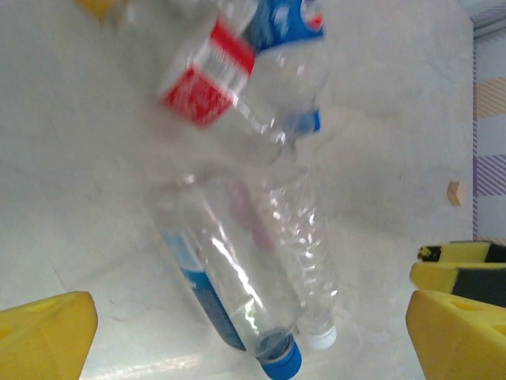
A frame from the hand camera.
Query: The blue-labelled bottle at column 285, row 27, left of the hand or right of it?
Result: The blue-labelled bottle at column 285, row 27? right.
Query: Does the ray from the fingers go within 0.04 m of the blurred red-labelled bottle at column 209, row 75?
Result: No
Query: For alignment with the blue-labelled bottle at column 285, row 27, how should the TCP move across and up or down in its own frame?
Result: Go 26 mm to the right and 81 mm up.
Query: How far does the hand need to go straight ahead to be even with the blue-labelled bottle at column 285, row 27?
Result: Roughly 182 mm.
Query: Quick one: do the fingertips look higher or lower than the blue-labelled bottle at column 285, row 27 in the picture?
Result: The fingertips are lower in the picture.
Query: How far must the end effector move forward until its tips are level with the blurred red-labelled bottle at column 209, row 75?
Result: I'd say 110 mm.
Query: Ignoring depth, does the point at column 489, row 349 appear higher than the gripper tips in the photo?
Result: No.
